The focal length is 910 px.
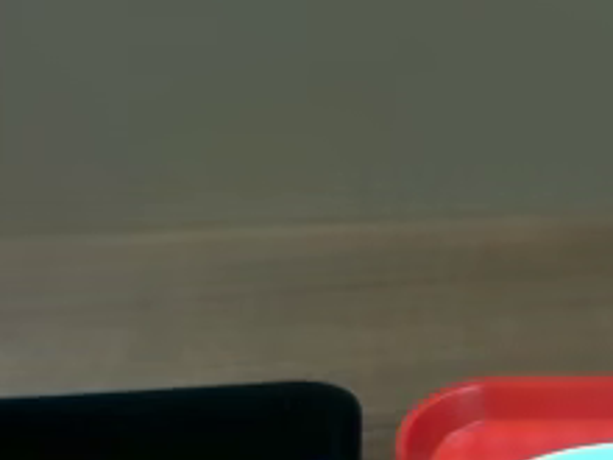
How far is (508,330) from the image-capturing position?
1.570ft

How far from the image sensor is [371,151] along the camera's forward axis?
0.60 m

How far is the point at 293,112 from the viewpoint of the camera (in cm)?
59.8

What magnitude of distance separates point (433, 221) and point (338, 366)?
18.5cm

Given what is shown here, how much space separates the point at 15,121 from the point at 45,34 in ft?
0.20

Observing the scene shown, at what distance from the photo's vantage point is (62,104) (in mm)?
607

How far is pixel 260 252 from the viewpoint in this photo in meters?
0.59

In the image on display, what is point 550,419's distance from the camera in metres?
0.39

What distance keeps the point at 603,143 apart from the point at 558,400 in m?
0.25

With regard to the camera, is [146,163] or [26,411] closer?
[26,411]

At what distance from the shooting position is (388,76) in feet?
1.91

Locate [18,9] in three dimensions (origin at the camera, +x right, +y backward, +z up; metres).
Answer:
(-0.163, -0.584, 0.127)

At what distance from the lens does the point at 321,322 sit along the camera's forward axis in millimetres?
507

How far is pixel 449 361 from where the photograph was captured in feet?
1.50

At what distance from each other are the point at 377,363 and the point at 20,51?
0.975 ft

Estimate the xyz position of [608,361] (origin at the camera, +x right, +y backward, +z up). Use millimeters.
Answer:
(155, -443, -67)

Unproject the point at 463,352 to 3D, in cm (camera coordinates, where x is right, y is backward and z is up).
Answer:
(8.2, -46.3, -6.4)

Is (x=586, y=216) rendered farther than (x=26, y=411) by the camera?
Yes

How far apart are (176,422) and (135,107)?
27.6cm

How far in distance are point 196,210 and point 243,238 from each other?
0.04 metres

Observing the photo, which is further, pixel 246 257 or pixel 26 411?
pixel 246 257
